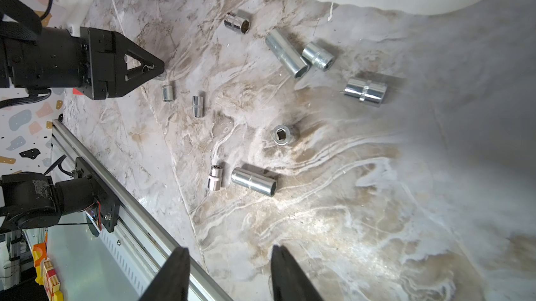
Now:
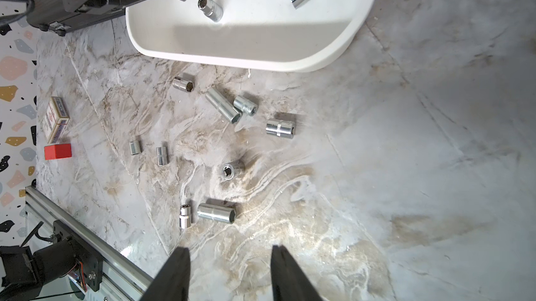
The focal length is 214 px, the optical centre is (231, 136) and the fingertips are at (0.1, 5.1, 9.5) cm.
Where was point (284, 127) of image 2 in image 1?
[373, 91]
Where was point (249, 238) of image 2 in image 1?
[288, 217]
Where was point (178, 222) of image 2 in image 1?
[206, 183]
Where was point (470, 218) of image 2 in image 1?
out of view
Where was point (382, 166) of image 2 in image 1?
[514, 164]
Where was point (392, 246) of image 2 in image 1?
[499, 271]
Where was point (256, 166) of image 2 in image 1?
[316, 135]
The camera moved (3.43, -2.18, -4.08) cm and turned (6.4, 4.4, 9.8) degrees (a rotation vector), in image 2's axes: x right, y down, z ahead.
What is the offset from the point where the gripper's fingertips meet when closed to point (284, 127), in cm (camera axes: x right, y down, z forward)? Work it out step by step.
Match in image 1: (373, 91)
Lens distortion: small
Corrected for the turn = (373, 91) rotated by (-6.4, -4.4, -9.8) degrees = (341, 96)
Disparity in x = 341 - 284 = 57 px
Pixels from centre = 341 - 231 = 110 px
Depth = (focal length * move right - pixels from centre * move ahead) / disparity = (214 * 3.43 - 110 * (-4.08)) / 57 = (734.02 - (-448.8)) / 57 = 1182.82 / 57 = 20.8 cm
Right of the camera: about 5.2 cm
Down from the camera: about -0.7 cm
From the fingertips = (right, down, depth) - fingertips = (5.2, -0.7, 20.8) - (0.1, 5.1, 9.5) = (5.1, -5.8, 11.3) cm
Between the fingers? no
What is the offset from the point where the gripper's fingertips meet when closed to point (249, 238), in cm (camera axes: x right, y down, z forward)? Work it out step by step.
Match in image 1: (288, 217)
Lens distortion: small
Corrected for the turn = (288, 217) rotated by (-6.4, -4.4, -9.8) degrees = (288, 234)
Disparity in x = 288 - 249 = 39 px
Pixels from centre = 288 - 231 = 57 px
Depth = (focal length * move right - pixels from centre * move ahead) / disparity = (214 * 3.43 - 57 * (-4.08)) / 39 = (734.02 - (-232.56)) / 39 = 966.58 / 39 = 24.8 cm
Right of the camera: about 2.1 cm
Down from the camera: about 11.1 cm
From the fingertips = (right, down, depth) - fingertips = (2.1, 11.1, 24.8) - (0.1, 5.1, 9.5) = (2.0, 6.0, 15.3) cm
Between the fingers? no
